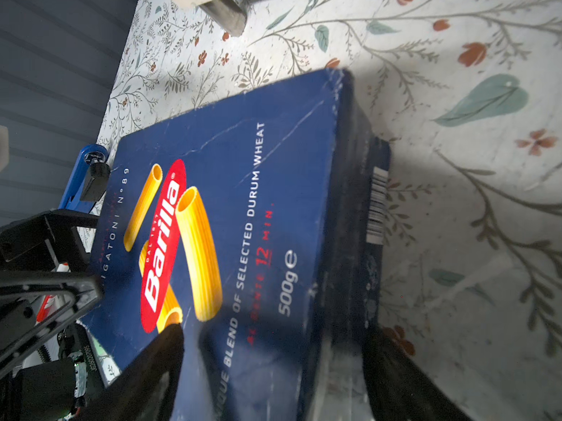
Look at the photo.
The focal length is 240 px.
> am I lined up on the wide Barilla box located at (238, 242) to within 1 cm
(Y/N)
N.
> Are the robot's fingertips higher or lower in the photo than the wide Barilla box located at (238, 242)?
Lower.
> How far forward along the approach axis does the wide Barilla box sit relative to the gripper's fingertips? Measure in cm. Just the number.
1.6
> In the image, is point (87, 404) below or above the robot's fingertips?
Below.
